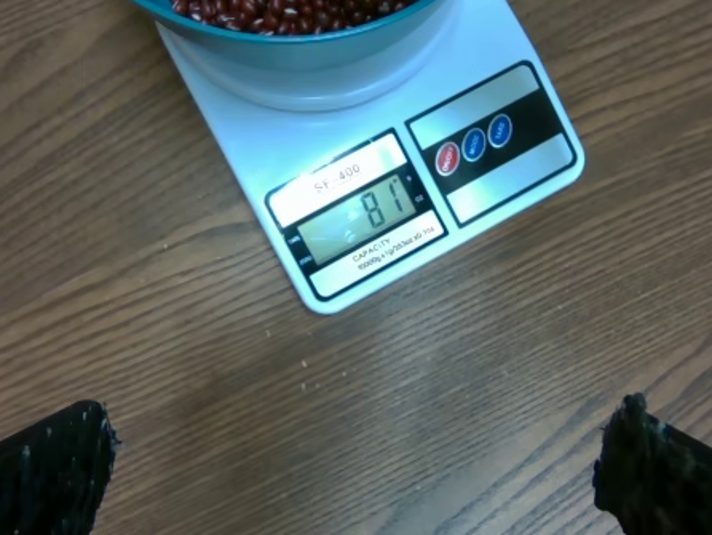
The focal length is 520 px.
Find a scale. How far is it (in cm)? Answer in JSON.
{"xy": [390, 150], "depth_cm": 23.6}
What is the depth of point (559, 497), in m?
0.25
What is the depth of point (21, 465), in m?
0.07
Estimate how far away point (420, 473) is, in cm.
24.6
